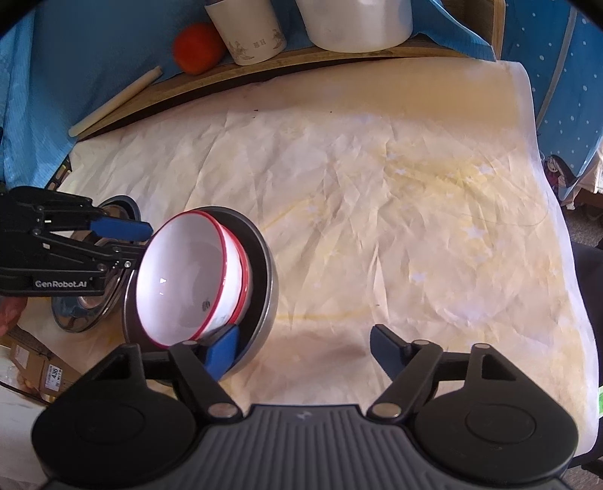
**Question:** What's the distance from my viewpoint to the surface at 215,256?
[A] 106 millimetres
[B] 274 millimetres
[C] 66 millimetres
[D] 170 millimetres
**Answer:** D

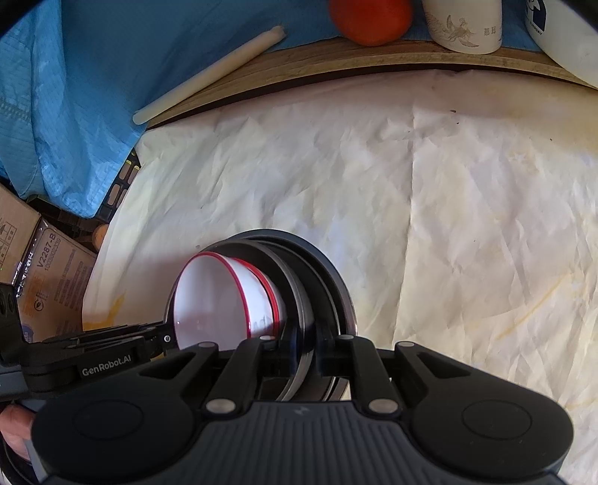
**Question:** What's the distance from my viewpoint to the surface at 486,448?
[A] 62 millimetres
[B] 35 millimetres
[C] 11 millimetres
[D] 20 millimetres
**Answer:** B

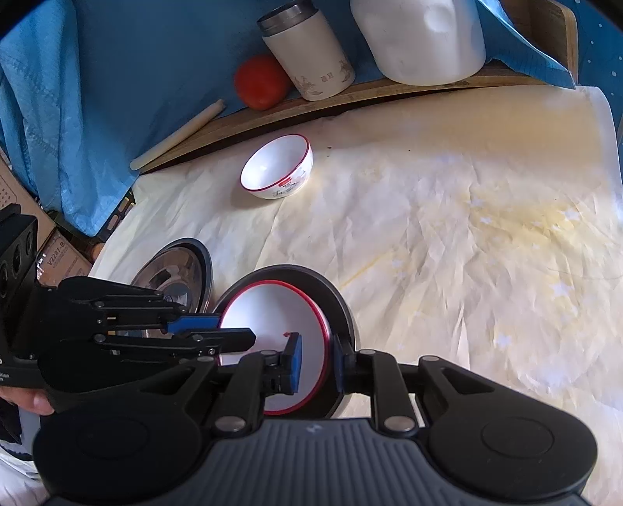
**Question:** What's the distance from my viewpoint to the surface at 273,58?
[A] 266 millimetres
[B] 570 millimetres
[C] 124 millimetres
[D] 1224 millimetres
**Answer:** A

